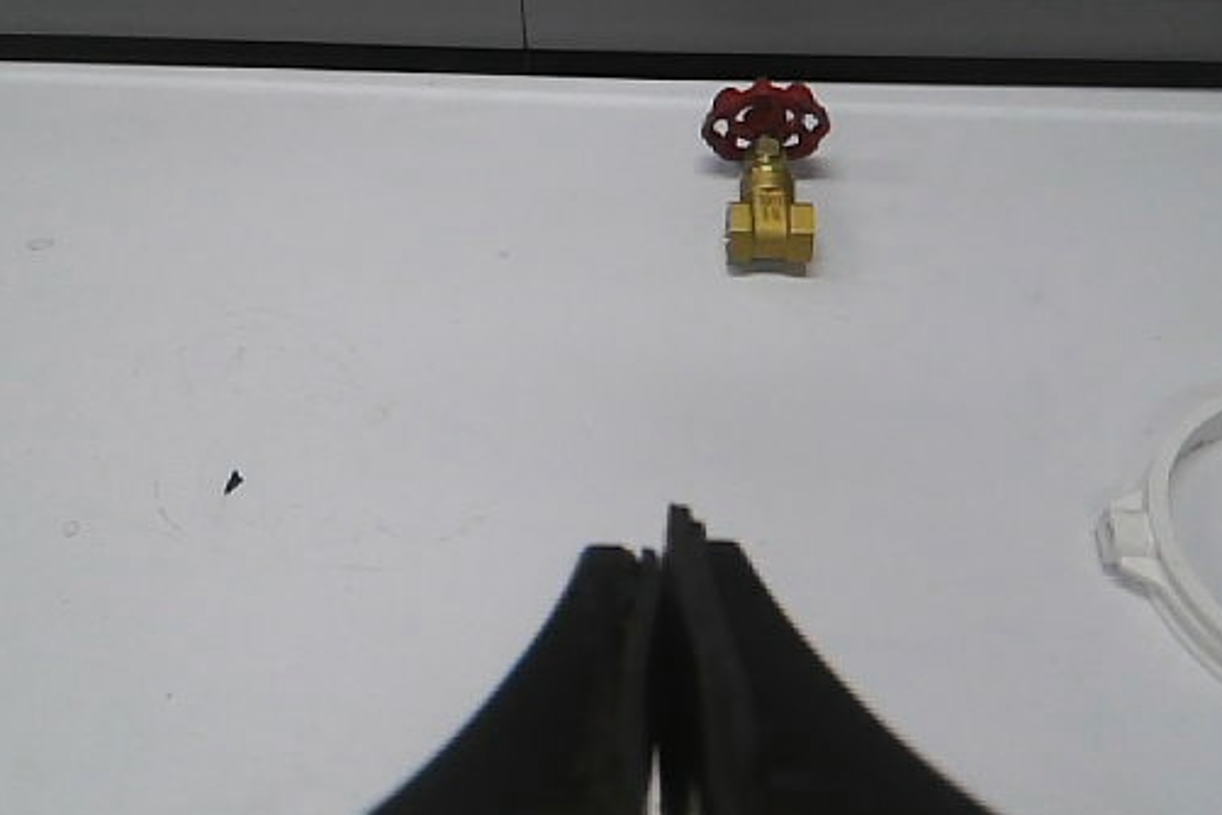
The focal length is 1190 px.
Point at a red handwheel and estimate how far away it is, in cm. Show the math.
Pixel: (787, 115)
Edges: (704, 120), (825, 116)
Apparent size = √((825 − 704)² + (120 − 116)²) = 121 px
Real size ≈ 5.0 cm
Depth = focal length × real size ÷ apparent size = 1190 × 5.0 ÷ 121 = 49.2 cm
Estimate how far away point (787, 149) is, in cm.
50.2
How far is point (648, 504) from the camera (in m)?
0.404
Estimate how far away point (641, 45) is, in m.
0.554
